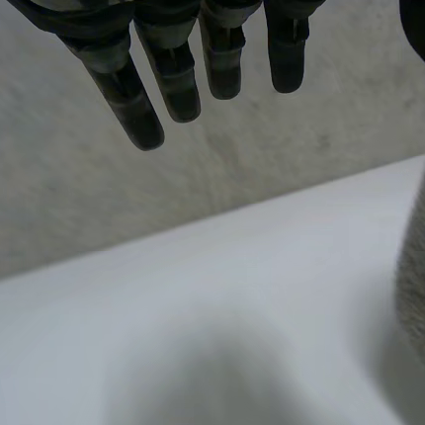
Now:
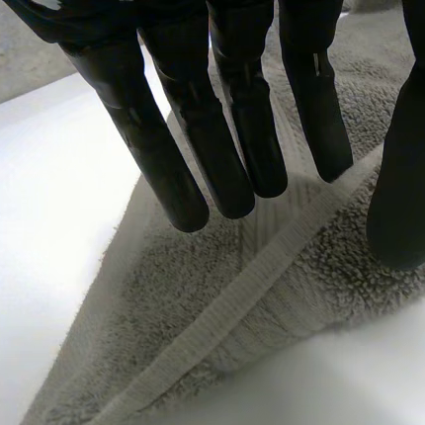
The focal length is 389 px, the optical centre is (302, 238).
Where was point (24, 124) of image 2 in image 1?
[91, 291]
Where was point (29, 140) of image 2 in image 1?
[83, 321]
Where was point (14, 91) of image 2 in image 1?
[102, 241]
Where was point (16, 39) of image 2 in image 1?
[119, 198]
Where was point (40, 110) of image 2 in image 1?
[112, 274]
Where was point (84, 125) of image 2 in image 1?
[141, 316]
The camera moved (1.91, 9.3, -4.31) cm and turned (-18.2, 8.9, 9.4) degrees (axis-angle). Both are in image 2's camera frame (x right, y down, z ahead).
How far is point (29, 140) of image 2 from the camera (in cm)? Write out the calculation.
Match in image 1: (83, 321)
Lens distortion: small
Corrected for the turn = (83, 321) rotated by (18.2, -8.9, -9.4) degrees = (12, 241)
Shift in y = 241 - 140 = 101 px
Pixels from centre = 241 - 238 = 3 px
Depth = (focal length * move down - pixels from centre * move ahead) / shift = (389 * 9.3 - 3 * (-4.31)) / 101 = (3617.7 - (-12.93)) / 101 = 3630.63 / 101 = 35.9 cm
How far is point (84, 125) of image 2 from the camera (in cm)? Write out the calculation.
Match in image 1: (141, 316)
Lens distortion: small
Corrected for the turn = (141, 316) rotated by (18.2, -8.9, -9.4) degrees = (76, 225)
Shift in y = 225 - 125 = 100 px
Pixels from centre = 225 - 238 = -13 px
Depth = (focal length * move down - pixels from centre * move ahead) / shift = (389 * 9.3 - (-13) * (-4.31)) / 100 = (3617.7 - 56.03) / 100 = 3561.67 / 100 = 35.6 cm
